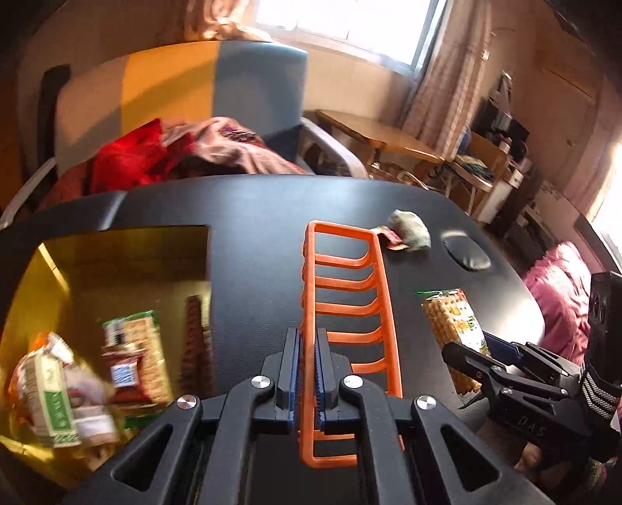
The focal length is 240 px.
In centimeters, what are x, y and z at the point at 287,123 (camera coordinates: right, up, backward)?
(-7.6, 60.7, -84.2)

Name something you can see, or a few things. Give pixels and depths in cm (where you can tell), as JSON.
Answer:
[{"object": "yellow container", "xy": [128, 248], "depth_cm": 23.7}, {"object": "orange plastic rack", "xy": [346, 307]}]

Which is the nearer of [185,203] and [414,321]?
[414,321]

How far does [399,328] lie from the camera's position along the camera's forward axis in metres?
0.277

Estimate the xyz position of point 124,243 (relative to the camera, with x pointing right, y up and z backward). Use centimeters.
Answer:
(-22.3, 3.4, -22.9)

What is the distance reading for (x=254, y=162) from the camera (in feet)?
1.758

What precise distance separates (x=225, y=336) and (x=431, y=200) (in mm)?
625

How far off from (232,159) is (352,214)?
32.7 centimetres

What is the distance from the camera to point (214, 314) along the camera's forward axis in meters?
0.241

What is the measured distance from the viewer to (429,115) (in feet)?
3.677

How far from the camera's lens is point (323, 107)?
3.644 ft

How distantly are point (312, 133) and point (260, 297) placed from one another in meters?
0.765

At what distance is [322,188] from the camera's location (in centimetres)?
47.2

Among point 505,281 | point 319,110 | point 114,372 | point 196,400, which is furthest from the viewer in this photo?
point 319,110

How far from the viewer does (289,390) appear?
0.248 feet

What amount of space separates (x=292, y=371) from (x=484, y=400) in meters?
0.306

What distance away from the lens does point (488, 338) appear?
0.161 metres

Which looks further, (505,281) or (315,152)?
(315,152)
